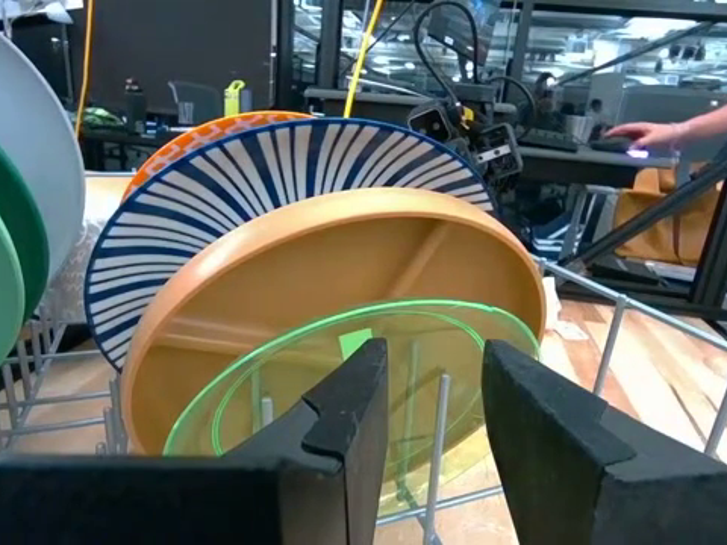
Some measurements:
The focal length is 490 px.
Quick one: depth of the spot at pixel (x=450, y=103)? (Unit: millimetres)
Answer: ~568 millimetres.
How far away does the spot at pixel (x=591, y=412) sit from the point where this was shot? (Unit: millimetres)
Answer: ~68 millimetres.
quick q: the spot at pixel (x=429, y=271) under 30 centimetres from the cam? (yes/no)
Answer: Yes.
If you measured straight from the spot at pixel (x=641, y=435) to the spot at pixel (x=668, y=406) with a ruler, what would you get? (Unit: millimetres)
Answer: ~447 millimetres.
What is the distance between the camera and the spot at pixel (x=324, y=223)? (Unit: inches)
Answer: ~6 inches.
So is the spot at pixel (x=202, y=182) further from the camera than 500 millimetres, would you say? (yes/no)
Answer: No.
